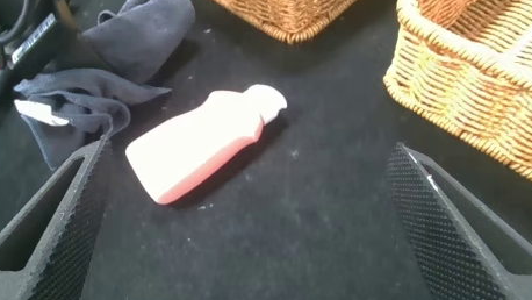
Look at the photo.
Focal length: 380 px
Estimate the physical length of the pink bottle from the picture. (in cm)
11.6
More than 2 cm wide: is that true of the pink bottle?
Yes.
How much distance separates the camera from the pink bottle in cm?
25.5
